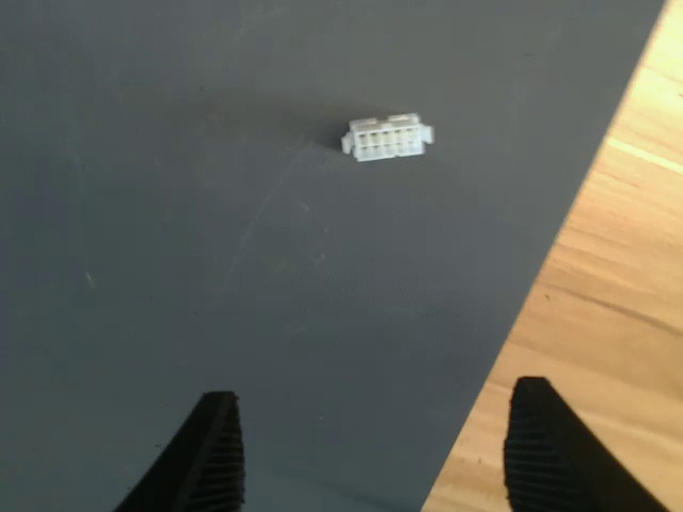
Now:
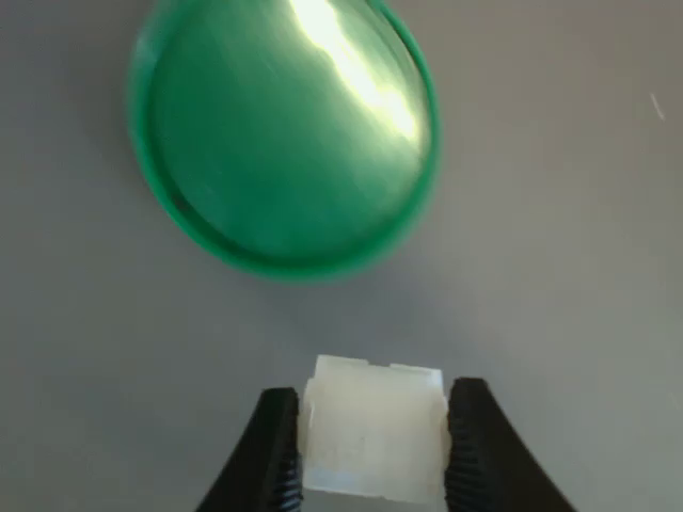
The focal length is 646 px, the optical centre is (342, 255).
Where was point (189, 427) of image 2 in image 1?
[5, 175]
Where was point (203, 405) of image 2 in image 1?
[3, 148]
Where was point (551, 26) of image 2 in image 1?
out of view
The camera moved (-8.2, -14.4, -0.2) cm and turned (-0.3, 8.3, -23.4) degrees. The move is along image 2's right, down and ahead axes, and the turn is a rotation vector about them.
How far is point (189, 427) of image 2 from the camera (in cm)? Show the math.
Same point in image 1: (5, 175)
Lens distortion: small
Corrected for the turn = (5, 175) rotated by (0.3, -8.3, 23.4) degrees = (-54, 6)
Disparity in y = 6 - 427 = -421 px
Pixels from centre = 6 - 255 = -249 px
Depth = (focal length * move down - pixels from centre * move ahead) / disparity = (646 * (-14.4) - (-249) * (-0.2)) / (-421) = (-9302.4 - 49.8) / (-421) = -9352.2 / (-421) = 22.2 cm
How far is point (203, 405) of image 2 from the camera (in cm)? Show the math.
Same point in image 1: (3, 148)
Lens distortion: small
Corrected for the turn = (3, 148) rotated by (0.3, -8.3, 23.4) degrees = (-44, -22)
Disparity in y = -22 - 405 = -427 px
Pixels from centre = -22 - 255 = -277 px
Depth = (focal length * move down - pixels from centre * move ahead) / disparity = (646 * (-14.4) - (-277) * (-0.2)) / (-427) = (-9302.4 - 55.4) / (-427) = -9357.8 / (-427) = 21.9 cm
